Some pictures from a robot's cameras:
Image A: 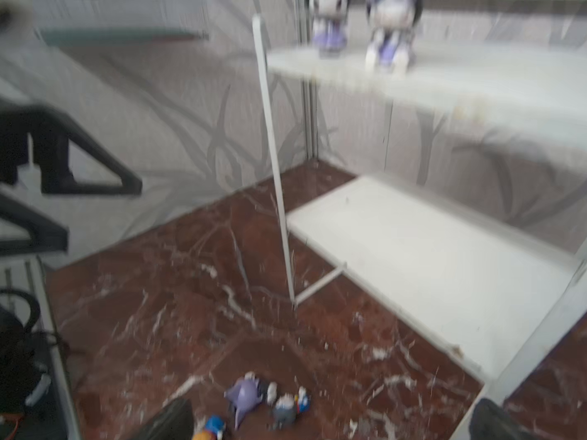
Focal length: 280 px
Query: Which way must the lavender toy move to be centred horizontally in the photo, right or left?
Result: left
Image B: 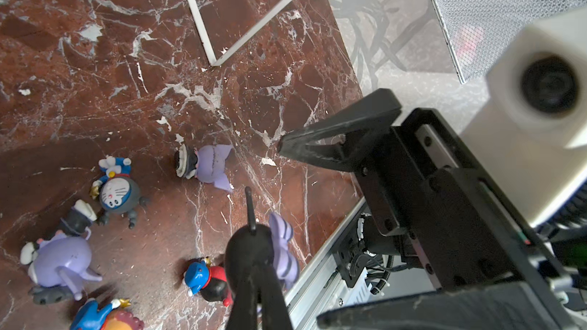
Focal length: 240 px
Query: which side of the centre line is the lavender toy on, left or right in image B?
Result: left
